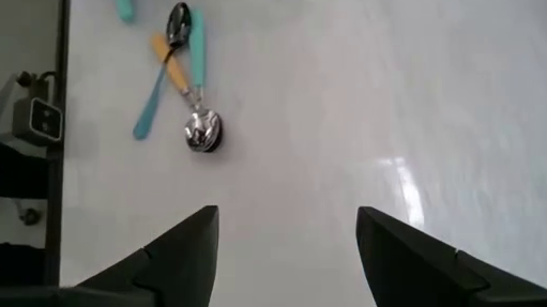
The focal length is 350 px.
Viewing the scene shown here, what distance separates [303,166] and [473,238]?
0.168 metres

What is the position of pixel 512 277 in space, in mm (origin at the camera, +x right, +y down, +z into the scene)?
(44, 23, 65)

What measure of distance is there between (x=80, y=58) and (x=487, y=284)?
51.2cm

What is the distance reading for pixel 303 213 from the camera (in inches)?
13.63

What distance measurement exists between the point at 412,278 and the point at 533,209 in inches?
12.38

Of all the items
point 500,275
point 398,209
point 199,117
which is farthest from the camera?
point 199,117

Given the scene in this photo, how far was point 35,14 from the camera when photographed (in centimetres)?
164.6

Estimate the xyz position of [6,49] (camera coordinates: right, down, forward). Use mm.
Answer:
(-1289, -502, 1607)

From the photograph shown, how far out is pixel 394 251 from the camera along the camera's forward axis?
8.3cm

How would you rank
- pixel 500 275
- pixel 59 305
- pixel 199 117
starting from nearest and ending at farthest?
pixel 59 305 → pixel 500 275 → pixel 199 117

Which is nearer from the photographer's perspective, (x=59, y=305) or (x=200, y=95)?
(x=59, y=305)

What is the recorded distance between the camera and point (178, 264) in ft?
0.222

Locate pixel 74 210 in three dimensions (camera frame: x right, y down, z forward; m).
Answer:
(-0.231, 0.066, 0.386)

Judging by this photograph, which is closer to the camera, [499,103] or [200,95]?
[499,103]

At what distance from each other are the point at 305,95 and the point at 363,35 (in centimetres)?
9.5

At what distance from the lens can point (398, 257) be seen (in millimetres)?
81

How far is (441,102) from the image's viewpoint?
359 millimetres

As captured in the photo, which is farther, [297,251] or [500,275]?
[297,251]

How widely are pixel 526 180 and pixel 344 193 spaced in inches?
6.41

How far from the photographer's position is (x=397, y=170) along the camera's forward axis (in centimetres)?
34.5

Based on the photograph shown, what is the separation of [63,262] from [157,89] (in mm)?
225

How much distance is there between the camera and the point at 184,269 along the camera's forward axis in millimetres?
70

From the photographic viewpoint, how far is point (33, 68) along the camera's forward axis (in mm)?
1545
